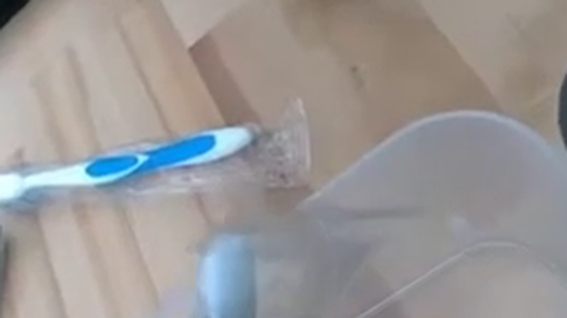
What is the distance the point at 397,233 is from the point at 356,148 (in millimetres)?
40

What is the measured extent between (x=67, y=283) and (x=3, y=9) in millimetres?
191

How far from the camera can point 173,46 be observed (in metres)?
0.34

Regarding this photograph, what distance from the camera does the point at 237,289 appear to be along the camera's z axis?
9.0cm

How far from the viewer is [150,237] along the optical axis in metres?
0.30

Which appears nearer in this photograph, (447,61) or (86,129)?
(447,61)

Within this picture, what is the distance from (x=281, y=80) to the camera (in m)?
0.30

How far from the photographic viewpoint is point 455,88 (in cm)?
26.9

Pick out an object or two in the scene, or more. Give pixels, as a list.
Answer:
- clear tray (495, 258)

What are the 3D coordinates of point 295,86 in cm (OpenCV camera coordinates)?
(0.4, -3.1, 30.0)

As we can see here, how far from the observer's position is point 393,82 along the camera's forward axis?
28.0cm

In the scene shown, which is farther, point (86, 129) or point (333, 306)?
point (86, 129)

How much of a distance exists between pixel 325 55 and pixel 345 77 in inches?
0.62

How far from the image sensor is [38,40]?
39.1 centimetres

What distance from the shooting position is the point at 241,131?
0.30m

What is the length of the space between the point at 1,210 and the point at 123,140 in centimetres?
8.9

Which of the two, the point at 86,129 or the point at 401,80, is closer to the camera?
the point at 401,80

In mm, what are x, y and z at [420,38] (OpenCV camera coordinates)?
(52, -46, 283)
